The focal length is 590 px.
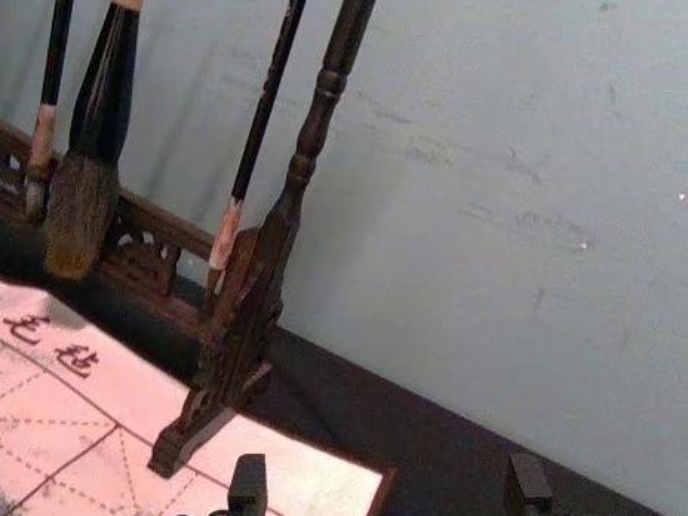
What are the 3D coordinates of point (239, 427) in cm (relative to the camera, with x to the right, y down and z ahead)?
(-6.0, 9.8, 33.2)

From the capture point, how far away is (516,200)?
371mm

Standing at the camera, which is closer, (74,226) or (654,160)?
(74,226)

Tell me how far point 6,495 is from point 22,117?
0.33m

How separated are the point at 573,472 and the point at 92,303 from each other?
348 millimetres

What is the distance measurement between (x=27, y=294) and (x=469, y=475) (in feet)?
0.97

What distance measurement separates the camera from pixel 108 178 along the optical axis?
0.30m

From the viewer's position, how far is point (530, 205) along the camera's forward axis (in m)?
0.37

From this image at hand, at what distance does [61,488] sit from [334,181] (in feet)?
0.81

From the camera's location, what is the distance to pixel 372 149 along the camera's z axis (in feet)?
1.29

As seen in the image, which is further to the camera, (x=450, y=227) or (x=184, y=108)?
(x=184, y=108)

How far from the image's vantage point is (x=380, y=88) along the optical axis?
38.0cm

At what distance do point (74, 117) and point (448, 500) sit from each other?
0.942 ft

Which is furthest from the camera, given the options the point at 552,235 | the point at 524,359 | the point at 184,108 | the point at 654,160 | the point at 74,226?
the point at 184,108

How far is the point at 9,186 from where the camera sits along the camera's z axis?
36.0 cm

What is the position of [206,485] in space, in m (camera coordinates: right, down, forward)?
(-0.069, 0.115, 0.289)

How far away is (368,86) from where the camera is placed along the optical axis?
38.3 cm

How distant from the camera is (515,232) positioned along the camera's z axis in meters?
0.38

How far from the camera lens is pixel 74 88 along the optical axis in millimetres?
454

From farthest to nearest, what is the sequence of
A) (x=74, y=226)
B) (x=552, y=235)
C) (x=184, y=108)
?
1. (x=184, y=108)
2. (x=552, y=235)
3. (x=74, y=226)

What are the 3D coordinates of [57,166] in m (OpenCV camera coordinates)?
(-0.158, -0.050, 0.327)

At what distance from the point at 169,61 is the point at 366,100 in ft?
0.49

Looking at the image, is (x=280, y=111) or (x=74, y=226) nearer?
(x=74, y=226)
